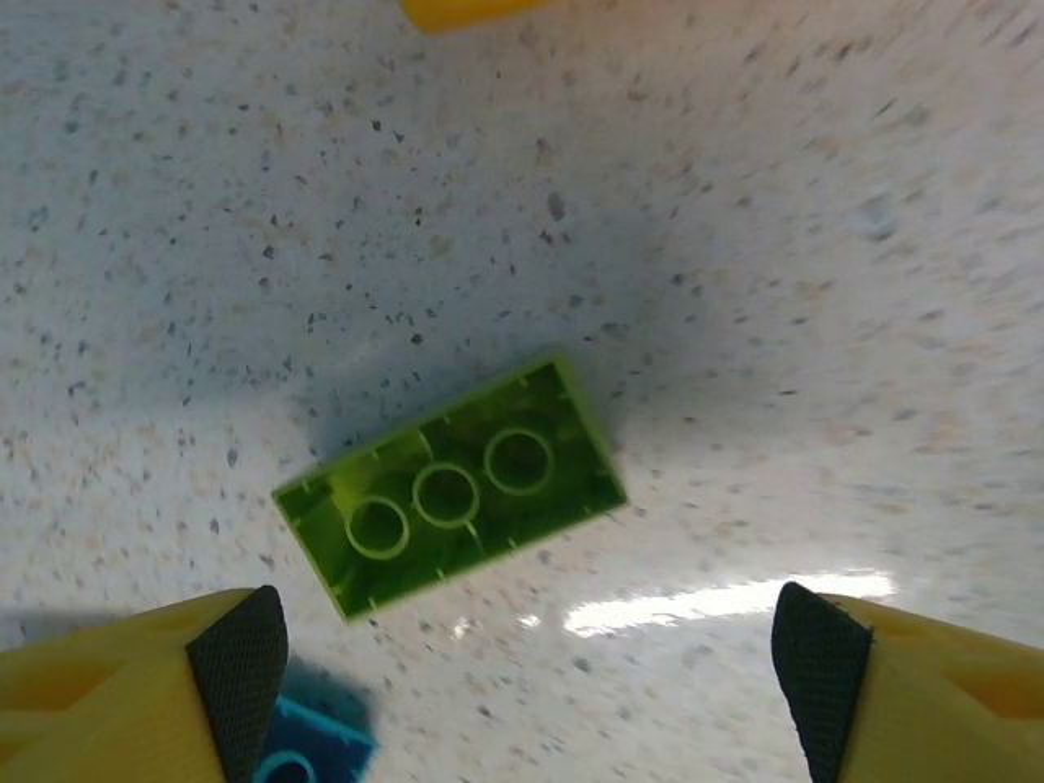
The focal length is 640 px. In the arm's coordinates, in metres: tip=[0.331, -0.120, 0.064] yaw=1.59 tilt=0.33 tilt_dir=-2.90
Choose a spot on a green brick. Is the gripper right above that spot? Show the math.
Green brick: pixel (449, 486)
Where the gripper would land: (542, 548)
Error right in the image ≈ -0.019 m
Error up in the image ≈ 0.009 m
Image right, in the arm's axes = (cos(yaw), sin(yaw)) = (cos(1.59), sin(1.59)) = (-0.019, 1.000)
Image up, in the arm's axes = (-sin(yaw), cos(yaw)) = (-1.000, -0.019)
Move = error right × image right + error up × image up = -0.019 × (-0.019, 1.000) + 0.009 × (-1.000, -0.019) = (-0.009, -0.019) m
Target = tip + move = (0.331, -0.120) + (-0.009, -0.019) = (0.322, -0.139) m
Distance to move = √((-0.009)² + (-0.019)²) = 0.021 m
Lined up (within 0.02 m)? 0.021 ≥ 0.02, so no
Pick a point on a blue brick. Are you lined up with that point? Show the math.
Blue brick: pixel (310, 751)
Where the gripper would land: (542, 548)
Error right in the image ≈ -0.056 m
Error up in the image ≈ -0.059 m
Image right, in the arm's axes = (cos(yaw), sin(yaw)) = (cos(1.59), sin(1.59)) = (-0.019, 1.000)
Image up, in the arm's axes = (-sin(yaw), cos(yaw)) = (-1.000, -0.019)
Move = error right × image right + error up × image up = -0.056 × (-0.019, 1.000) + (-0.059) × (-1.000, -0.019) = (0.060, -0.055) m
Target = tip + move = (0.331, -0.120) + (0.060, -0.055) = (0.391, -0.175) m
Distance to move = √(0.060² + (-0.055)²) = 0.081 m
Lined up (within 0.02 m)? 0.081 ≥ 0.02, so no
